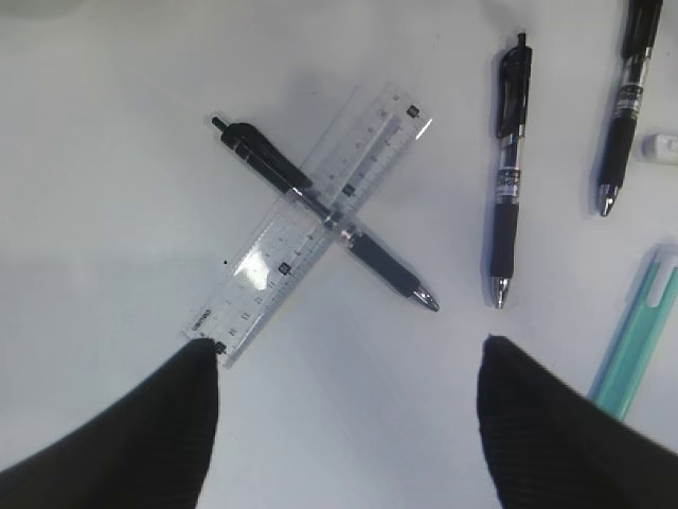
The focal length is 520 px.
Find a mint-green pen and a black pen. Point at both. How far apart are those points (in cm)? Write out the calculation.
Mint-green pen: pixel (612, 395), depth ≈ 26.7 cm
Black pen: pixel (516, 63), depth ≈ 27.7 cm
Difference in the image plane ≈ 17.8 cm
Depth difference = 27.7 − 26.7 = 1.0 cm
Straight-line distance = √(difference in the image plane² + depth difference²) = √(17.8² + 1.0²) = 17.8 cm
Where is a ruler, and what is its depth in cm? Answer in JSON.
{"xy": [368, 135], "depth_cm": 26.3}
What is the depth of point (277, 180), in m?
0.260
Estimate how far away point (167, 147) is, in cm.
26.3
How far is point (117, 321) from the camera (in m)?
0.253
